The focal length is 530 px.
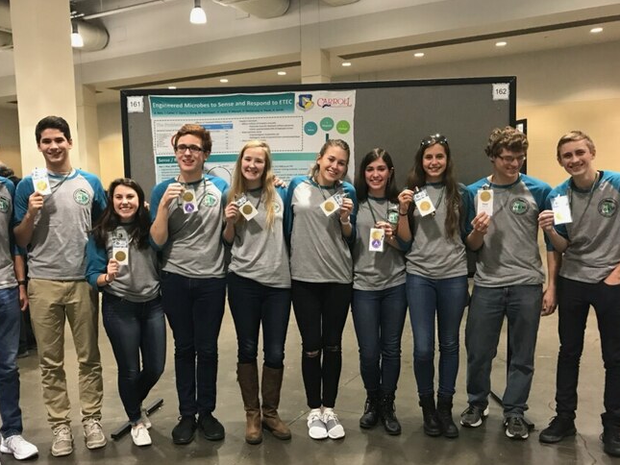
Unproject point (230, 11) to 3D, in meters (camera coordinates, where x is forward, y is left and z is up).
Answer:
(9.06, 1.36, 3.75)

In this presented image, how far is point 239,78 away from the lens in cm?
1115

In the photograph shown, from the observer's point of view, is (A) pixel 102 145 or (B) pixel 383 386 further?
(A) pixel 102 145

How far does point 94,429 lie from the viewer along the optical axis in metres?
2.80

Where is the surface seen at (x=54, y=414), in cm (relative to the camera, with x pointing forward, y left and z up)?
(274, 136, -97)

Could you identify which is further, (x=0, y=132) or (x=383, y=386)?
(x=0, y=132)

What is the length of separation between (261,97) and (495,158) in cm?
150

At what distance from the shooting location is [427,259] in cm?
279

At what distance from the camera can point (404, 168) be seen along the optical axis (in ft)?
11.3

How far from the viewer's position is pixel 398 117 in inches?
134

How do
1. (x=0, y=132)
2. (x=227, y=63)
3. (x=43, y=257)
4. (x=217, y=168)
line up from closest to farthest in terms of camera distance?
(x=43, y=257), (x=217, y=168), (x=227, y=63), (x=0, y=132)

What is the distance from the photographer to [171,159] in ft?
11.1

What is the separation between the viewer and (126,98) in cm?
337

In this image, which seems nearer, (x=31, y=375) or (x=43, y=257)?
(x=43, y=257)

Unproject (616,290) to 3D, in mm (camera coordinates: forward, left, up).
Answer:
(2631, -1485, -284)

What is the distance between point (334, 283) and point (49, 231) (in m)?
1.48

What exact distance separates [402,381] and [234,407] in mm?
1232

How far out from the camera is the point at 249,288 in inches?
106

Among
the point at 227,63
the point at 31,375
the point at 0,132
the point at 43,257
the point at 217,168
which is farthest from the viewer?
the point at 0,132

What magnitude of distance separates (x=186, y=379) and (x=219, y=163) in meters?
1.38

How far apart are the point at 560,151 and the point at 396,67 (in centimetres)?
872

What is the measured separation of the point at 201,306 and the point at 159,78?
337 inches

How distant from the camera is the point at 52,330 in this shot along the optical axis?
267 centimetres
